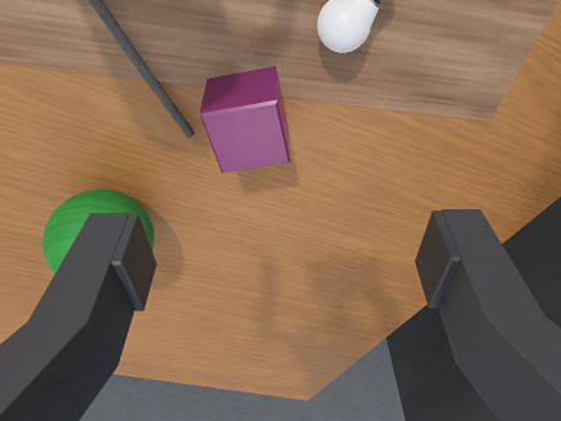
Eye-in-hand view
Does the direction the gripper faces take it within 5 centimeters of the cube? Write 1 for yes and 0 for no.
1
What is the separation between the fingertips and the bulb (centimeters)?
The bulb lies roughly 12.8 centimeters from the fingertips.
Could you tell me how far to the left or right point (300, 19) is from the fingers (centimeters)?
In the left-right direction, point (300, 19) is displaced from the claw by 0.9 centimeters right.
